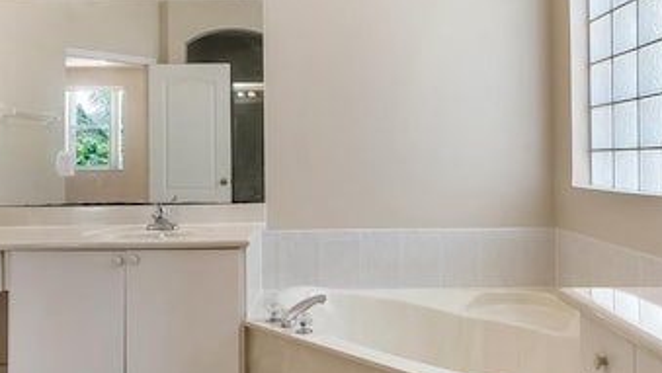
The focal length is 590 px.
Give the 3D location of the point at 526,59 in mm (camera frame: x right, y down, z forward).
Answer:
(949, -619, 2800)

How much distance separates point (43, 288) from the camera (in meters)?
2.34

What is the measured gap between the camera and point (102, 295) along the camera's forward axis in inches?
92.2

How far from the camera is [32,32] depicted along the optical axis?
9.37 ft

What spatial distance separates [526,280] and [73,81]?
2396mm

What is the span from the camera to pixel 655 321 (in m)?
1.08

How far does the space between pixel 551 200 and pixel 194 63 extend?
6.09 feet

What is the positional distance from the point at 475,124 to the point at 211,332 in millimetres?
1530

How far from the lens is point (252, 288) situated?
256 cm

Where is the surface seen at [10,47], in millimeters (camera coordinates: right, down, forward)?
(-1556, -679, 2861)

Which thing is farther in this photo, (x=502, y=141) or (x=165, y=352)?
(x=502, y=141)

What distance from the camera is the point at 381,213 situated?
2.85 meters

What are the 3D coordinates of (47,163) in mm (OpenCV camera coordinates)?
(-1371, -119, 2879)

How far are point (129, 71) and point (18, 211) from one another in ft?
2.86

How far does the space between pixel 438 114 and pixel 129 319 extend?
163 cm

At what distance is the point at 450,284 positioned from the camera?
2.83 m

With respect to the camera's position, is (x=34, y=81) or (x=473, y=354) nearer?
(x=473, y=354)

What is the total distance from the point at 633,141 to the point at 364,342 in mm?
1419

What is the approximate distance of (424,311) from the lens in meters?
2.58

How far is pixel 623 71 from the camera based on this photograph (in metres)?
2.36
